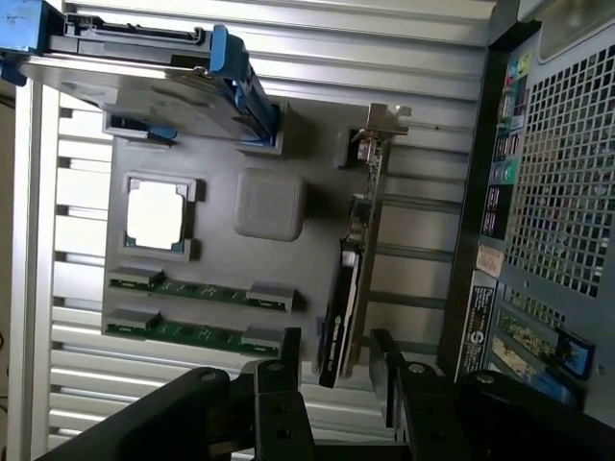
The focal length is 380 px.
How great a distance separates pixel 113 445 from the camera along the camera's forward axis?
0.235 feet

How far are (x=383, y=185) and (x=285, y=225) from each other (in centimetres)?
16.0

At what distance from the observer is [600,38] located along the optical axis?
173 millimetres

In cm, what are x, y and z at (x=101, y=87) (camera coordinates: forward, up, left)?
(17.7, 7.0, 9.7)

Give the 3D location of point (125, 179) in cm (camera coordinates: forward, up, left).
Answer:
(28.8, 4.3, 13.9)

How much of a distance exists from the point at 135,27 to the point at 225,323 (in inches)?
8.76

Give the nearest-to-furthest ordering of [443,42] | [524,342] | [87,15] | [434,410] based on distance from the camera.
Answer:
[434,410], [87,15], [524,342], [443,42]

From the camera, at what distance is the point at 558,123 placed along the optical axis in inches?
7.92

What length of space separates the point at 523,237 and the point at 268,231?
158 mm

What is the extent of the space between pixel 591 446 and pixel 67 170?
36.0 cm

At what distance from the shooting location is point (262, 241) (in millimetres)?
301

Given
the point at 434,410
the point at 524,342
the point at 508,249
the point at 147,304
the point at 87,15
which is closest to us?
the point at 434,410

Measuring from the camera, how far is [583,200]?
0.174m

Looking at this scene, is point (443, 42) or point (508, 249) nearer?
point (508, 249)

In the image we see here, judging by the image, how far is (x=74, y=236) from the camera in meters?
0.317

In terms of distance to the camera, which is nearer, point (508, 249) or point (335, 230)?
point (508, 249)

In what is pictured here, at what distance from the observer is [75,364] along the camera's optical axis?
332 millimetres

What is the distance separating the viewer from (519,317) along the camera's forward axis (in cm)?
21.9

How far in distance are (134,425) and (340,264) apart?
0.528 feet

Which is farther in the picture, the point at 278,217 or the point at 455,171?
the point at 455,171

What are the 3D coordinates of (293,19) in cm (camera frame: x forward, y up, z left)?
(29.0, 16.7, 1.0)

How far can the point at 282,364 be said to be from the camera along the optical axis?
0.365ft

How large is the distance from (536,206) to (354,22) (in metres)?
0.190
